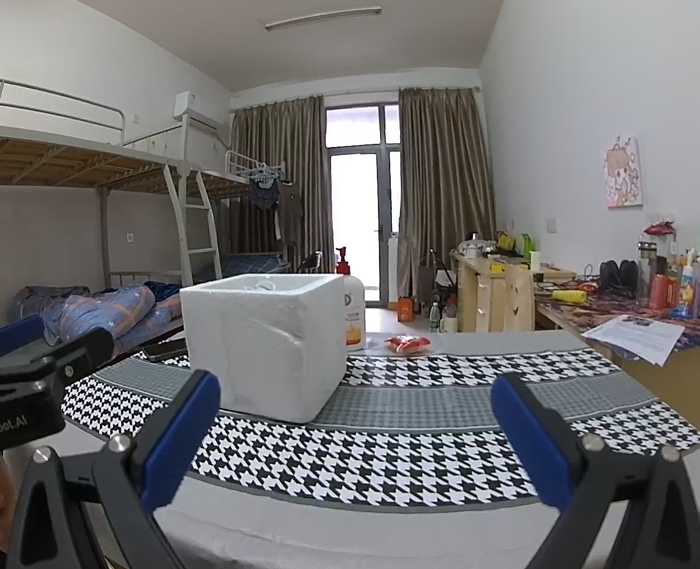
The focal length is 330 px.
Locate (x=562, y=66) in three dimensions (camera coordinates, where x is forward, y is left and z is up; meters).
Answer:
(1.313, -1.276, 1.307)

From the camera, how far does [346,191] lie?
400.6 centimetres

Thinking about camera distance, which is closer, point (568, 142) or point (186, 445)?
point (186, 445)

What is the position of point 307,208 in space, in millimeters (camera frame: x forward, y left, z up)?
(3919, 518, 936)

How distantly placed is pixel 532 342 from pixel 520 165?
2453 mm

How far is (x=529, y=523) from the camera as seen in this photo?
180 millimetres

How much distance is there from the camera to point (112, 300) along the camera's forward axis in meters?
1.358

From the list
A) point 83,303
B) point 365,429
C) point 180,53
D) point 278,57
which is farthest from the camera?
point 278,57

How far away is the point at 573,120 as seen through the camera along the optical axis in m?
1.374

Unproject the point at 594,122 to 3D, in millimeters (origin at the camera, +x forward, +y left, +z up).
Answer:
(1153, -1241, 819)

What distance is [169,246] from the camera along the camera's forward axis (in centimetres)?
307.8

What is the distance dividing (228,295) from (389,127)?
401.0cm

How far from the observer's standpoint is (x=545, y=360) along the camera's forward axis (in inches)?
19.60

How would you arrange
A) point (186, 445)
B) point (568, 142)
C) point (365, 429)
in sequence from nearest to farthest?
point (186, 445)
point (365, 429)
point (568, 142)

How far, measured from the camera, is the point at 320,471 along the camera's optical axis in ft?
0.922

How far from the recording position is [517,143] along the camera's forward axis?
243.6 centimetres

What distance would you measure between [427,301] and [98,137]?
143.65 inches

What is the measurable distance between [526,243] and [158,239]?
3.406 metres

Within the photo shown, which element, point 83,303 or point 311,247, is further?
point 311,247

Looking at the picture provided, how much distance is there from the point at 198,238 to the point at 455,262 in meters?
2.969

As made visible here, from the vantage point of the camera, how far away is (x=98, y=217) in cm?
209.5

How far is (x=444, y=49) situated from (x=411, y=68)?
0.611 m

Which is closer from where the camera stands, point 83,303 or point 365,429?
point 365,429
